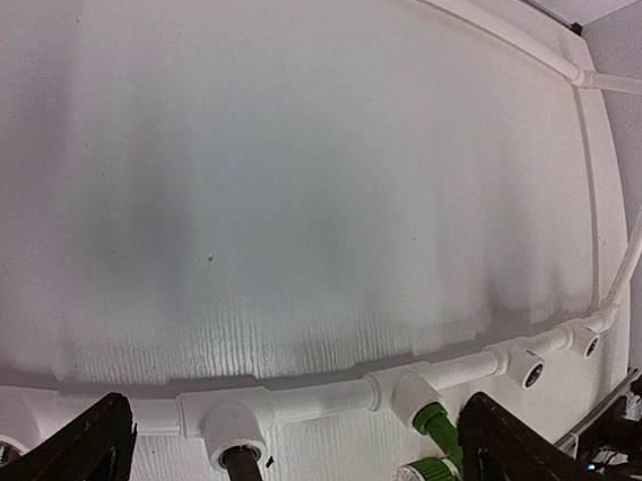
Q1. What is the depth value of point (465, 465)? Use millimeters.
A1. approximately 91 millimeters

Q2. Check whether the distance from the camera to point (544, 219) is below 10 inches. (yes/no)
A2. no

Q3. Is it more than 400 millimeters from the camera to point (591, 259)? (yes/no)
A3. yes

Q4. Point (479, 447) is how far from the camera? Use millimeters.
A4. approximately 85 millimeters

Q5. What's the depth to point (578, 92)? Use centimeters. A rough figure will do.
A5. approximately 54 centimeters

